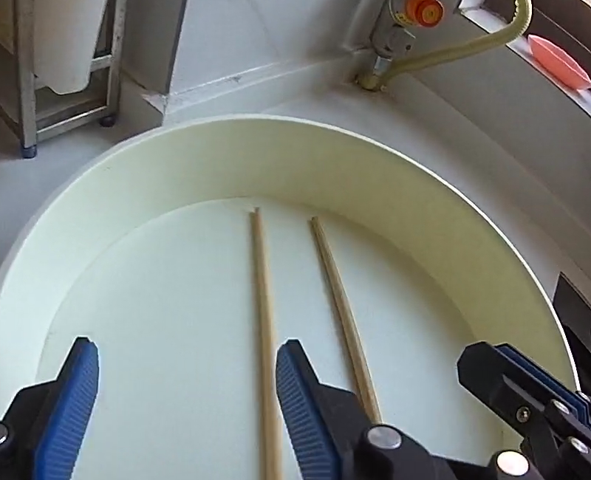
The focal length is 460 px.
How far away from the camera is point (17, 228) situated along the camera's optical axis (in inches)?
9.37

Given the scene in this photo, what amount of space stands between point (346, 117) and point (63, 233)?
1.124ft

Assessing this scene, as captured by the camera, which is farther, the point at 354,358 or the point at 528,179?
the point at 528,179

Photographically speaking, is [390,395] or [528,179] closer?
[390,395]

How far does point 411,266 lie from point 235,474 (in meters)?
0.183

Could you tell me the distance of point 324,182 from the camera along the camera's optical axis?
0.290 metres

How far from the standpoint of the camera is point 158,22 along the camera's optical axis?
10.52 inches

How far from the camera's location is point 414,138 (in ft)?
1.580

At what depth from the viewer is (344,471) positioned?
0.074 metres

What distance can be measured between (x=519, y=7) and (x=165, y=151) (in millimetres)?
372

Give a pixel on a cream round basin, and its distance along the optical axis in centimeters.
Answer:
(263, 126), 25.3 centimeters

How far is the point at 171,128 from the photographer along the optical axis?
0.709 feet

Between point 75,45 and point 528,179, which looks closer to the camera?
point 75,45

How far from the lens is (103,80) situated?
0.294m

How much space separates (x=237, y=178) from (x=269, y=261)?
0.178ft

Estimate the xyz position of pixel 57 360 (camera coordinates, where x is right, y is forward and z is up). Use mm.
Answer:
(-104, 177, -55)

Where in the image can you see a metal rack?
(19, 36)

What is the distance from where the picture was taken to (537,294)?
0.822 ft

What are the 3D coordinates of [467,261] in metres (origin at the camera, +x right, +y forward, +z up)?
(0.115, 0.286, -0.014)
